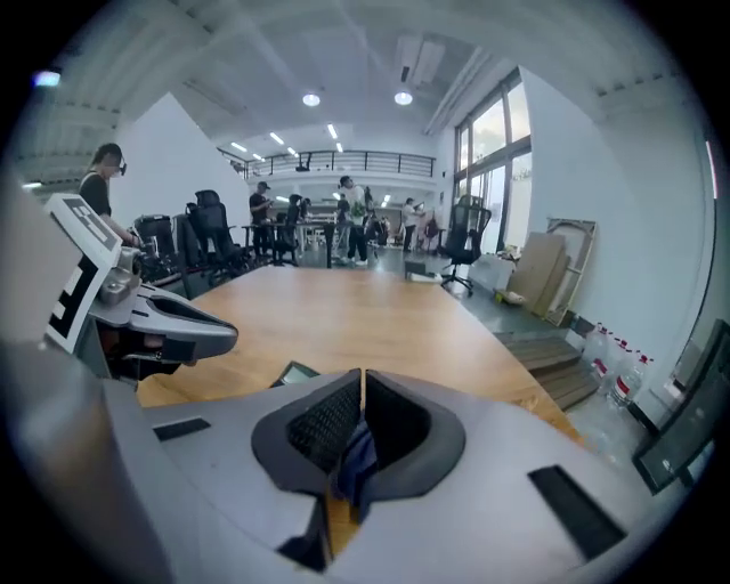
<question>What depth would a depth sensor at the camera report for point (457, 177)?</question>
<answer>4.46 m</answer>
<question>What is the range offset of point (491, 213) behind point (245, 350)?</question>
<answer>1.46 m</answer>
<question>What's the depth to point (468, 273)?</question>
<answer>2.92 m</answer>
